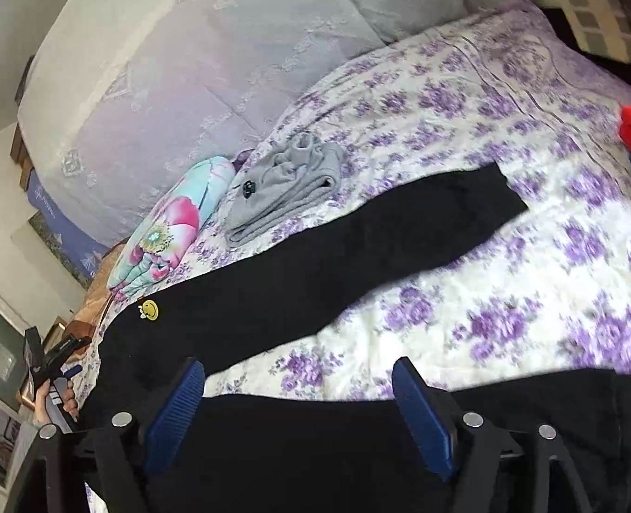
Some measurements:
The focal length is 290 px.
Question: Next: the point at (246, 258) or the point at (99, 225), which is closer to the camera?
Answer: the point at (246, 258)

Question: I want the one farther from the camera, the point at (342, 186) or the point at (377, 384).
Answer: the point at (342, 186)

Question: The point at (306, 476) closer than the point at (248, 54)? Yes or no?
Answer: yes

